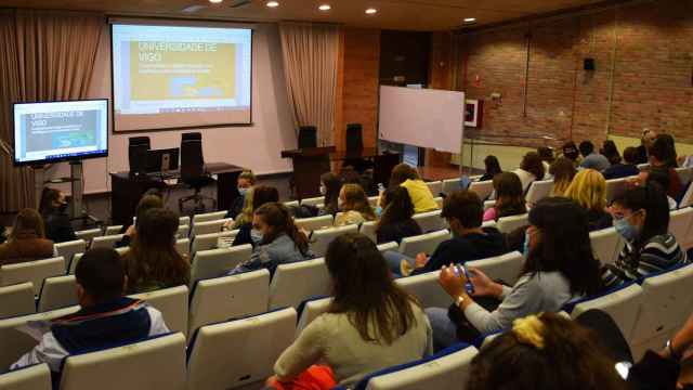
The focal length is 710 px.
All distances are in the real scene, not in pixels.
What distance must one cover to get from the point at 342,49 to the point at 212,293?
10.2m

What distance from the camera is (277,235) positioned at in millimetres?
4359

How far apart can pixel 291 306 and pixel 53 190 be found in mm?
4040

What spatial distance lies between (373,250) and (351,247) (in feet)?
0.29

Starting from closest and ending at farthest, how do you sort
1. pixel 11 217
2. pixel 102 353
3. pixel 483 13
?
1. pixel 102 353
2. pixel 11 217
3. pixel 483 13

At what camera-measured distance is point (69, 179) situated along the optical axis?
371 inches

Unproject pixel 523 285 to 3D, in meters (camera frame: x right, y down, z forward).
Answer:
(0.73, 0.37, 2.91)

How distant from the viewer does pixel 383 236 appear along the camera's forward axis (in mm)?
5203

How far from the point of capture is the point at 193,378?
299cm

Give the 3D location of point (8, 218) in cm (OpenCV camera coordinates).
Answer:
(-480, 33, 1002)

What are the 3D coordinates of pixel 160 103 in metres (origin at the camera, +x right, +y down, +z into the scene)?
(-3.10, -1.53, 11.79)

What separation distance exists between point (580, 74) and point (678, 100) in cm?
189

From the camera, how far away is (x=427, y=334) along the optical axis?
275 centimetres

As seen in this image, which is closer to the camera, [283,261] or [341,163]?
[283,261]

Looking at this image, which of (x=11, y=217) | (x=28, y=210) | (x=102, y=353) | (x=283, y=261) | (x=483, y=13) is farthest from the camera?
(x=483, y=13)

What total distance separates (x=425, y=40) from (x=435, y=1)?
410 cm

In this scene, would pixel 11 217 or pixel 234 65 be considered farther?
pixel 234 65

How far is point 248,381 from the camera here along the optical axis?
3.24m

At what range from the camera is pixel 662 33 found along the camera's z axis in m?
11.2

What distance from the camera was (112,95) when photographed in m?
11.2

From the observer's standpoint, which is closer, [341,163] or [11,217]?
[11,217]

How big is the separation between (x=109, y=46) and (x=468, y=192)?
8.56 meters

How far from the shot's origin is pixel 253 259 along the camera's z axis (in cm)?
432
